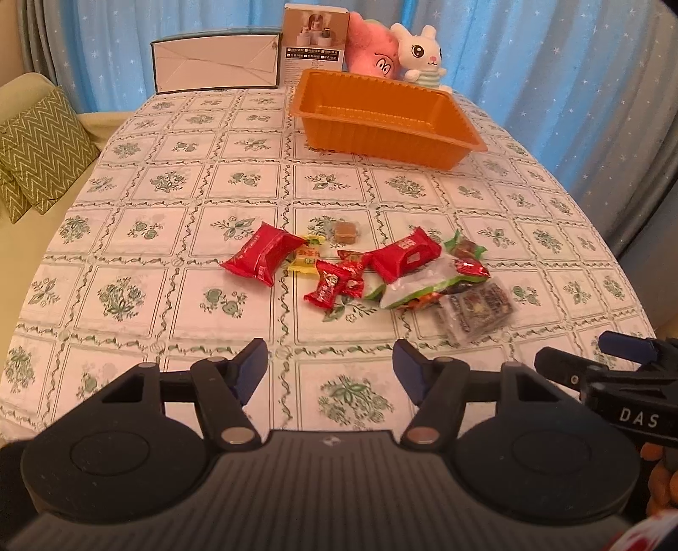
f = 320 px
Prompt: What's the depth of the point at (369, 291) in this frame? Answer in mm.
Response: about 283 millimetres

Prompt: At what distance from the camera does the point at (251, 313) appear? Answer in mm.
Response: about 254 millimetres

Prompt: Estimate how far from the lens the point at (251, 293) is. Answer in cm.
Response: about 26.6 centimetres

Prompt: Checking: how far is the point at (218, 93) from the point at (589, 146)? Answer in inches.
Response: about 49.2 inches

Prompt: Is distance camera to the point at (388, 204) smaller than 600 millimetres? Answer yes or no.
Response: yes

